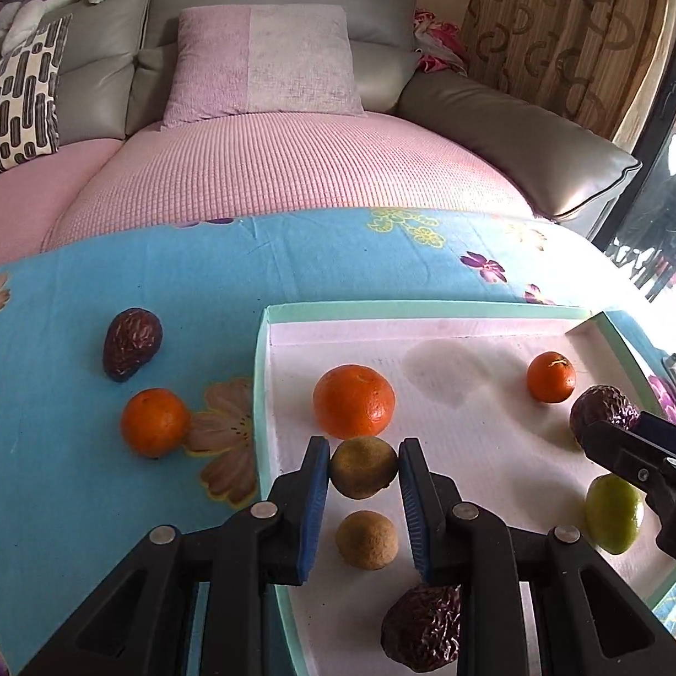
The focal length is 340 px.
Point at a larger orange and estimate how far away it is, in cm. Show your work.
Location: (352, 398)
Edge pixels: (313, 405), (394, 396)
Size in the image = sqrt((394 - 313)^2 + (405 - 396)^2) = 81 px
True size: about 3.9 cm
Distance from the camera = focal length * true size / size in the image = 340 * 3.9 / 81 = 16.4 cm
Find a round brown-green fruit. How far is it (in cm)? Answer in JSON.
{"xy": [612, 504], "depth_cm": 13.6}
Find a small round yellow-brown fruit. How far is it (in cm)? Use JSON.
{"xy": [364, 534], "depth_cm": 12.2}
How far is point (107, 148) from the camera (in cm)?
47.8
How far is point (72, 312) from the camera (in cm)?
18.0
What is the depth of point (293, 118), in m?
0.485
